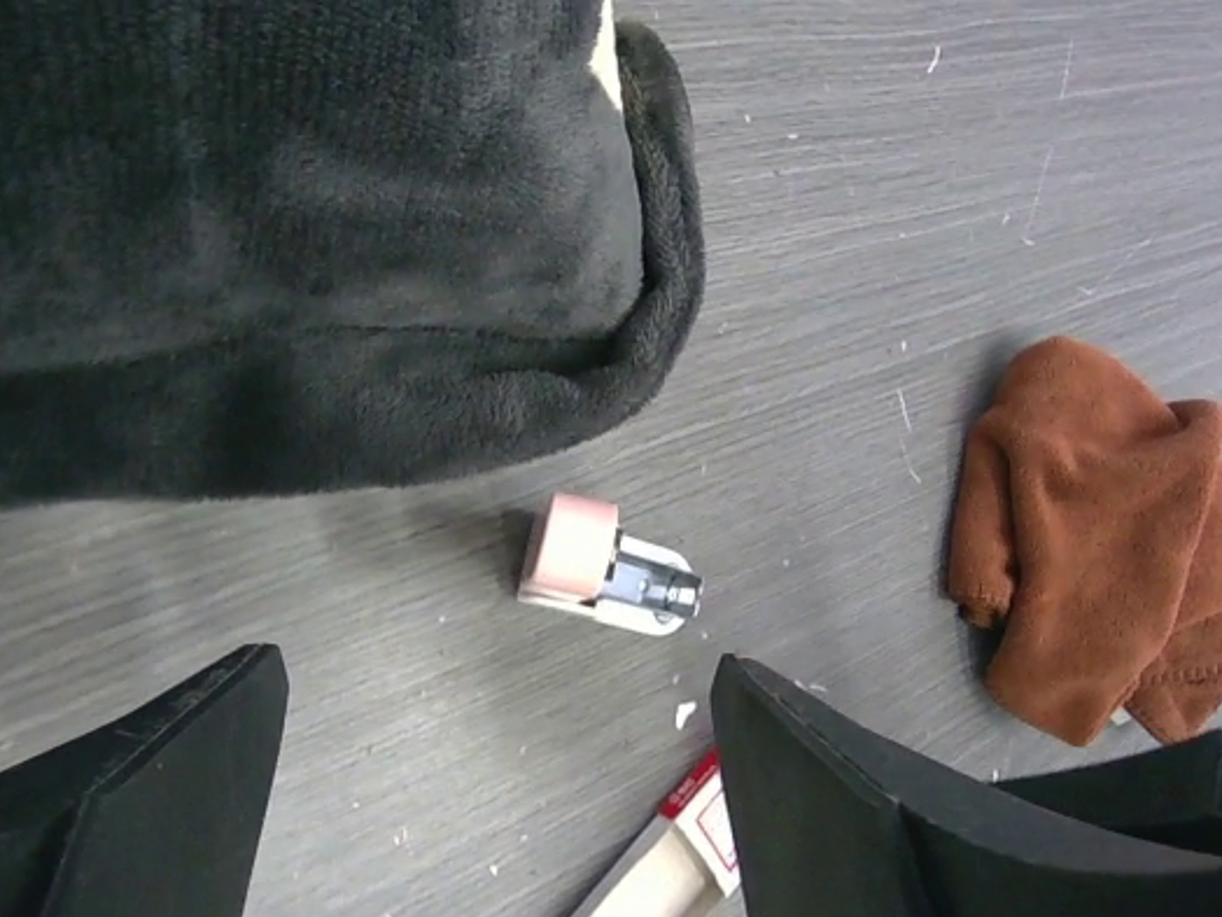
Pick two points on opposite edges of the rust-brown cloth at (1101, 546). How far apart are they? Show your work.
True size ≈ 15.4 cm
Opposite edges: (1101, 351), (1101, 729)
Size in pixels = 729 - 351 = 378 px
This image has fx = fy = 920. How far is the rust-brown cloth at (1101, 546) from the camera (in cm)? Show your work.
Distance = focal length × true size / size in pixels = 920 × 15.4 / 378 = 37.5 cm
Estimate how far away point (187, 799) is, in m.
0.102
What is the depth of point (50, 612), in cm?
21.0
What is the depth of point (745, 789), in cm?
12.7
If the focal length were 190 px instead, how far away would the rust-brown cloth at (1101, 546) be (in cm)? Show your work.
Distance = focal length × true size / size in pixels = 190 × 15.4 / 378 = 7.7 cm
